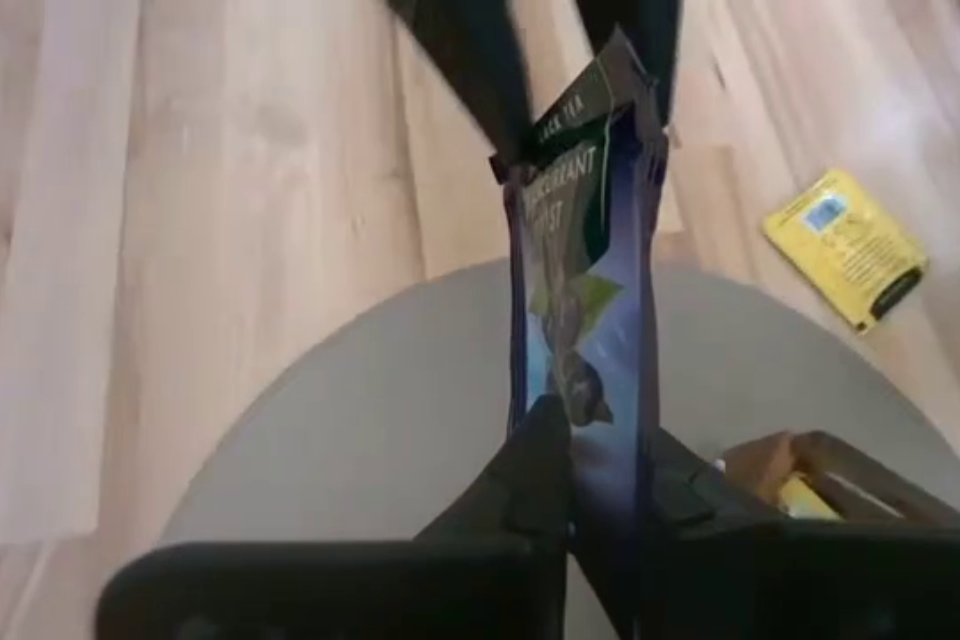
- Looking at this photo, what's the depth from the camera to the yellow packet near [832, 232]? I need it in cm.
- The z-distance from the camera to the yellow packet near [832, 232] is 30.2 centimetres.
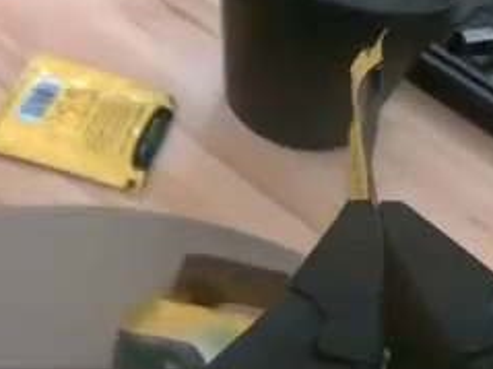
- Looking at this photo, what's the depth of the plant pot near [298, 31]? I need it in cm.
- The z-distance from the camera to the plant pot near [298, 31] is 27.6 centimetres.
